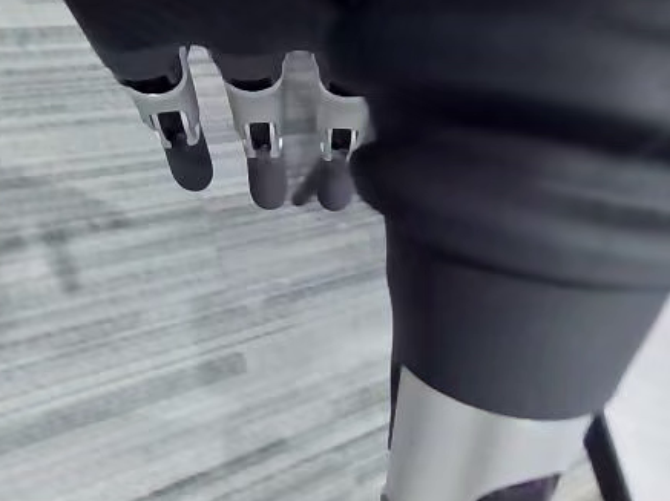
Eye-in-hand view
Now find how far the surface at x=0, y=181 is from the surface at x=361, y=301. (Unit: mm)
Close to 484 millimetres.

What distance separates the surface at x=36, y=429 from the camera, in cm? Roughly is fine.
52 centimetres, roughly.

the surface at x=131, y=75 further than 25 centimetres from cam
No.

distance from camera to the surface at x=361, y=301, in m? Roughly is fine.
0.72 metres.

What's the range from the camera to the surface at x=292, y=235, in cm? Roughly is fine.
70 centimetres or so.

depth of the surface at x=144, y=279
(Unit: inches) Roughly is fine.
Its depth is about 24 inches.

